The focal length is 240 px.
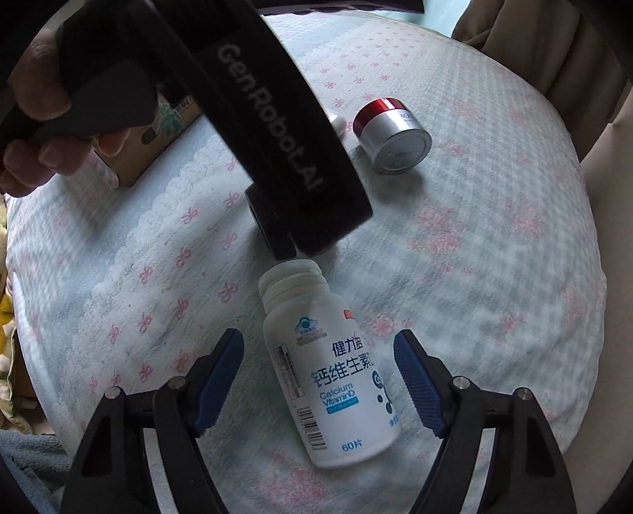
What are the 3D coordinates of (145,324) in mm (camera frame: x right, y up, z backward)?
(-131, -41, -148)

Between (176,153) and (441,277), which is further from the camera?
(176,153)

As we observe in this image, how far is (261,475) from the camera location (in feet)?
0.355

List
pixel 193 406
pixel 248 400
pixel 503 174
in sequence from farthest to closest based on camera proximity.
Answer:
pixel 503 174
pixel 248 400
pixel 193 406

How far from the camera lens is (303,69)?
235 mm

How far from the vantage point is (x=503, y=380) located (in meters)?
0.122

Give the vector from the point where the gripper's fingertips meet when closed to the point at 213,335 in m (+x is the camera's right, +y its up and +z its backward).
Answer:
(-0.069, -0.006, -0.016)

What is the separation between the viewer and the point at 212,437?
11.8cm

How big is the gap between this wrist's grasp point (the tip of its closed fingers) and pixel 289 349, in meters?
0.028

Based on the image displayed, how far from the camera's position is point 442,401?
0.065 m

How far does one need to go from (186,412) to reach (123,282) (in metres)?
0.161

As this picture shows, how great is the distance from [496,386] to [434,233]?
0.405 feet

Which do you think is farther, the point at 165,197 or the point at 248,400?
the point at 165,197

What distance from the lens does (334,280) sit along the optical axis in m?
0.157

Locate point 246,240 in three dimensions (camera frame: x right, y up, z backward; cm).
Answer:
(-5.1, 2.2, -16.8)

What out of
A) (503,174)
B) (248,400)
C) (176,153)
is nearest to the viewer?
(248,400)

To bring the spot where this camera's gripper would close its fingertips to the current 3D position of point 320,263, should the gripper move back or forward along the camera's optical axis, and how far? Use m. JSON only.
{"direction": "forward", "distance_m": 0.031}

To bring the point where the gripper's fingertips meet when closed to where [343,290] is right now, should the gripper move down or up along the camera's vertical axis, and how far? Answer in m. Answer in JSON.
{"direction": "up", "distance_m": 0.024}

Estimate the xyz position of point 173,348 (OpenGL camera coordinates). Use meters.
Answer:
(-0.101, -0.054, -0.142)

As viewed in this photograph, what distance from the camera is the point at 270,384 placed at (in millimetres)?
132

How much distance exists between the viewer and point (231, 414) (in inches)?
4.92

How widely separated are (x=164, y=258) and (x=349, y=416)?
0.170 m

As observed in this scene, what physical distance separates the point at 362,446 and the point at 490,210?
0.201 meters

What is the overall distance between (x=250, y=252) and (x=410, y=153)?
0.142 m

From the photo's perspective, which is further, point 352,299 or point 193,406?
point 352,299

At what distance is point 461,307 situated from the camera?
14.4 centimetres

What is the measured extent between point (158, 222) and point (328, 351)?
0.181 metres
